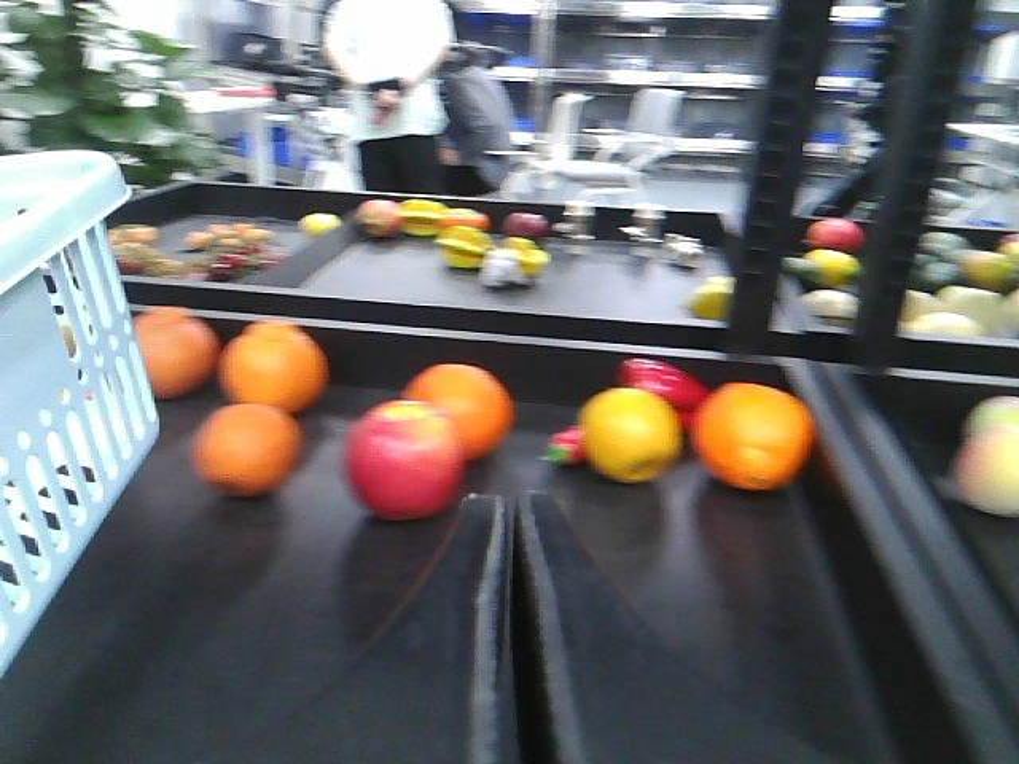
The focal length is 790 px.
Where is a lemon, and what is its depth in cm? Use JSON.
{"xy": [631, 430], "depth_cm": 67.1}
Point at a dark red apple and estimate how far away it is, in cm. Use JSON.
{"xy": [518, 223], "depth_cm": 147.8}
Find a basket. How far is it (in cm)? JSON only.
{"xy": [80, 428], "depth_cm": 36.2}
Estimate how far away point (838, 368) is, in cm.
80.7
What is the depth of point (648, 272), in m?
1.384
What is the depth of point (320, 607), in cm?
53.8
